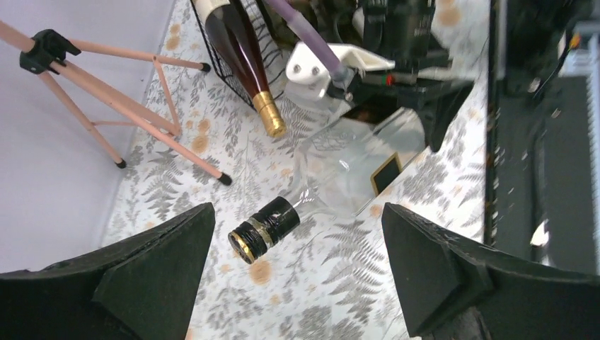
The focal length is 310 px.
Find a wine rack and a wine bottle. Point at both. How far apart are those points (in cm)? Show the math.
Wine rack: pixel (274, 57), depth ~ 63.4 cm
Wine bottle: pixel (353, 157), depth ~ 25.3 cm
Gap across the image ~ 25.0 cm
Depth gap = 63.4 - 25.3 = 38.1 cm
Straight-line distance = sqrt(gap across the image**2 + depth gap**2) = sqrt(25.0**2 + 38.1**2) = 45.6 cm
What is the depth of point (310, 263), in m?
0.502
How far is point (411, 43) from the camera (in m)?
0.247
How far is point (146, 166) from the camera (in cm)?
65.7
